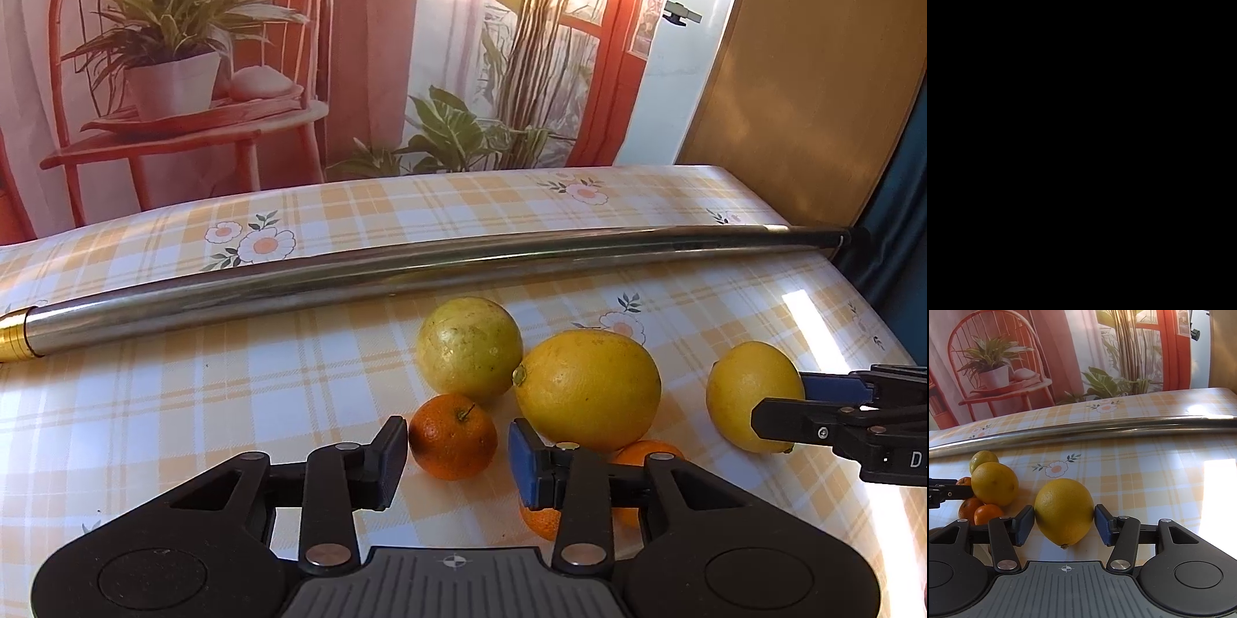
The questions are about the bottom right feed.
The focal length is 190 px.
estimated width of the lemon located at 1064,511: 1.9 inches
estimated depth of the lemon located at 1064,511: 5.2 inches
